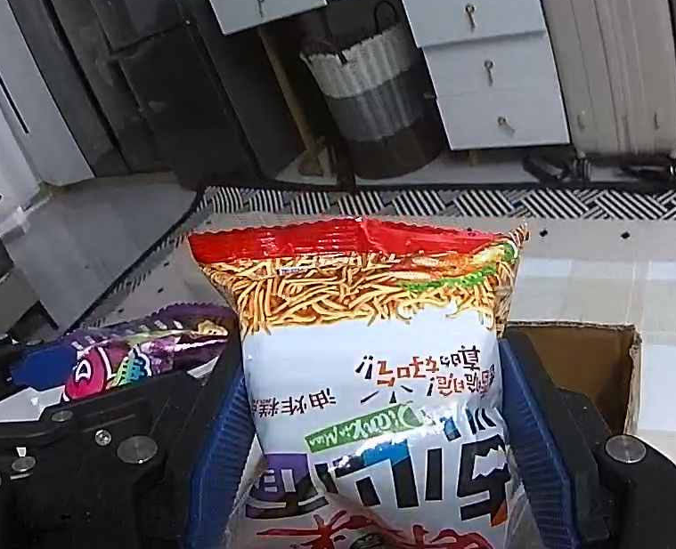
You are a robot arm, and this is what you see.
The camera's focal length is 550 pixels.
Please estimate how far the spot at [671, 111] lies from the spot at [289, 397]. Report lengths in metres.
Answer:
Estimated: 1.69 meters.
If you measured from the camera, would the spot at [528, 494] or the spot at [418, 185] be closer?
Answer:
Closer: the spot at [528, 494]
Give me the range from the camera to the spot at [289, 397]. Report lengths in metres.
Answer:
The camera is 0.10 meters from the spot at [289, 397].
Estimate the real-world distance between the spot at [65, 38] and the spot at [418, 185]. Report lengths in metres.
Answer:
About 2.15 meters apart.
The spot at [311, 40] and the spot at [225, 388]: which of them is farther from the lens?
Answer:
That's the spot at [311, 40].
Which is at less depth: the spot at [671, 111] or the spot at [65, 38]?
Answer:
The spot at [671, 111] sits closer.
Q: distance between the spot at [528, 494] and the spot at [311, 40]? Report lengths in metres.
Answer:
Around 2.12 meters, point to point.
